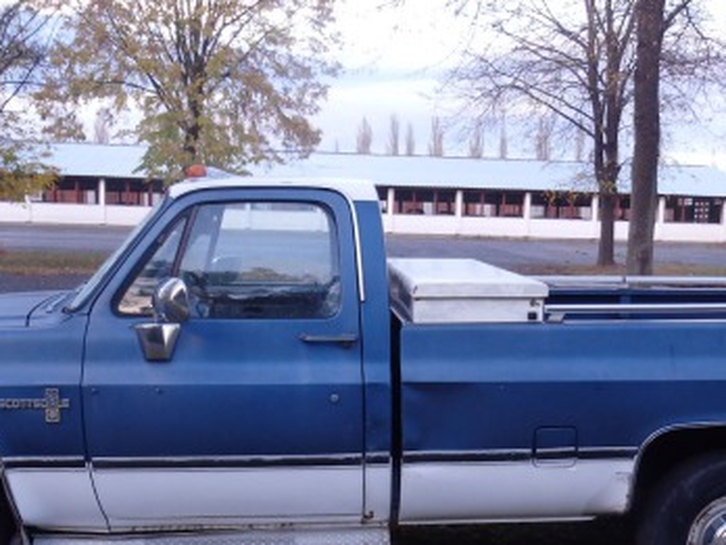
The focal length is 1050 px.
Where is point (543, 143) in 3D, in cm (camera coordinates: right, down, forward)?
(583, -412, 3430)

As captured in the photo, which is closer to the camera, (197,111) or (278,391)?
(278,391)

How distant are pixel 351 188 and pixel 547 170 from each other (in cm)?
6301

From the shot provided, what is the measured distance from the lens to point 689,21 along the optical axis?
12.7 metres

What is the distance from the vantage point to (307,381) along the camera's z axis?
15.3 feet

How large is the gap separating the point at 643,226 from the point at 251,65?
16.5 meters

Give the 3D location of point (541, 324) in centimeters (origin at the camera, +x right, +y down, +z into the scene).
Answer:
(81, 24, 478)

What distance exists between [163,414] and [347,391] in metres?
0.81

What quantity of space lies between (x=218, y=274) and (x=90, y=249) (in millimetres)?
34158

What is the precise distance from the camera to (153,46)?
26.9 m

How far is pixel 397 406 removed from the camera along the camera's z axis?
4.74m

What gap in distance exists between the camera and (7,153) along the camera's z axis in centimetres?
3241

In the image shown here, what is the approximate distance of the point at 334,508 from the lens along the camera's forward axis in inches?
188

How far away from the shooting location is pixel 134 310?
187 inches

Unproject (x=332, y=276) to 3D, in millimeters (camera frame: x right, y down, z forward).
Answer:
(-136, 23, 4816)

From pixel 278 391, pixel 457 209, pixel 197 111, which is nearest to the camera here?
pixel 278 391

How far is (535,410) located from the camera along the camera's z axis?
473 centimetres

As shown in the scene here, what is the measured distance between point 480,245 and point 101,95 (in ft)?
88.2

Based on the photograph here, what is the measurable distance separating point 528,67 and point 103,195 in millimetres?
38089

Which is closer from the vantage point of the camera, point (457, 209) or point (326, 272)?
point (326, 272)

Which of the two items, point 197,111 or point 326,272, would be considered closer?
point 326,272

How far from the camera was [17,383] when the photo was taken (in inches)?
181

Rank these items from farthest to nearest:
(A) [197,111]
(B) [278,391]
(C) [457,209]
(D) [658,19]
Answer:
(C) [457,209] → (A) [197,111] → (D) [658,19] → (B) [278,391]
